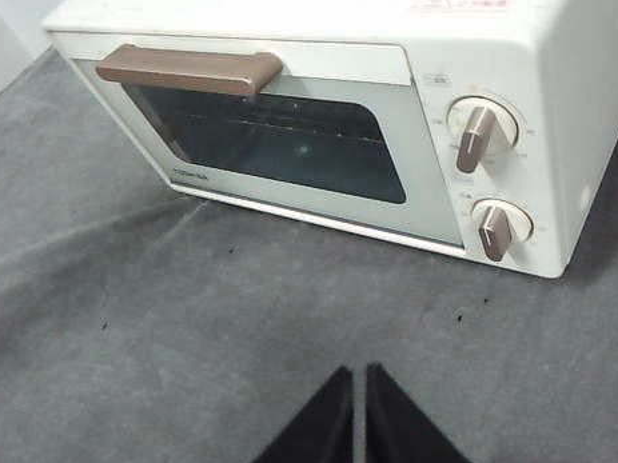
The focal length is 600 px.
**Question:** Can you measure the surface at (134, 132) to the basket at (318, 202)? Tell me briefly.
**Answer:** I can't spot any basket.

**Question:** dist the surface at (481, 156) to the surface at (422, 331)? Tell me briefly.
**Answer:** The real-world distance between the surface at (481, 156) and the surface at (422, 331) is approximately 5.8 in.

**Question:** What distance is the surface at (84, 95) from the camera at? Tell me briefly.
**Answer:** The camera is separated from the surface at (84, 95) by 31.6 in.

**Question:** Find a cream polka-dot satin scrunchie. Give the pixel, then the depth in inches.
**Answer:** There isn't a cream polka-dot satin scrunchie in this view.

